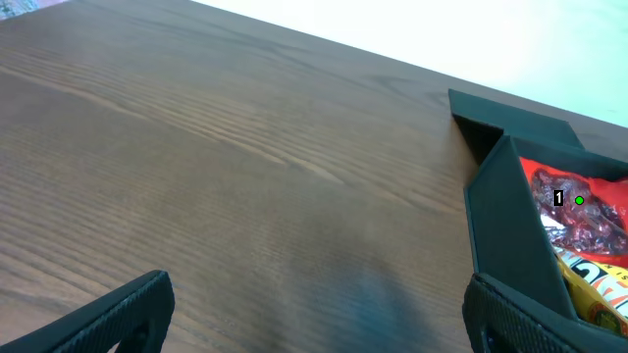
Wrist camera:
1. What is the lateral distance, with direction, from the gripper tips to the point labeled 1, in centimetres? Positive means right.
22.9
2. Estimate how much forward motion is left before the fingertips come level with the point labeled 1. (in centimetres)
16.7
